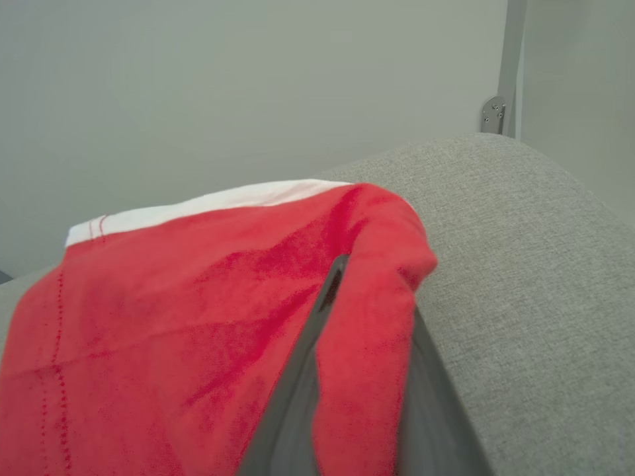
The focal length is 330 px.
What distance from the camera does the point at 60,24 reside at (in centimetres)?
34.5

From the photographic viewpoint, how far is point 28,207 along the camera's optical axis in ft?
1.687

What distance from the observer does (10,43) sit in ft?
1.158

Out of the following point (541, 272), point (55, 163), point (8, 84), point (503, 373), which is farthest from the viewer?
point (55, 163)

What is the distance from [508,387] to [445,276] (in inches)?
2.04

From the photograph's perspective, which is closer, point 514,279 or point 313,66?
point 514,279

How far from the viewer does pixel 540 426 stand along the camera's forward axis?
0.101 meters

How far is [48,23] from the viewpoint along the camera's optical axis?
34.3 cm

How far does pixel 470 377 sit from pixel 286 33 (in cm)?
38.9

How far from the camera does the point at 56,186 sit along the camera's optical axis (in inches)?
19.41

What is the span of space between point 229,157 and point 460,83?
13.36 inches

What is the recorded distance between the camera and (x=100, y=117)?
424mm

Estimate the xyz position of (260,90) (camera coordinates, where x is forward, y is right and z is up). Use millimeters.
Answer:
(416, -70, 183)

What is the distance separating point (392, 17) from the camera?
36.2cm

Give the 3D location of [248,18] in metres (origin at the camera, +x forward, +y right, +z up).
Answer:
(0.355, -0.073, 0.236)

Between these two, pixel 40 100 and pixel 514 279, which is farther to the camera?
pixel 40 100

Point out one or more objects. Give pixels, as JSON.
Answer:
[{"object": "folded red garment", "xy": [192, 318]}]

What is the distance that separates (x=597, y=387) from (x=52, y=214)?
663 millimetres
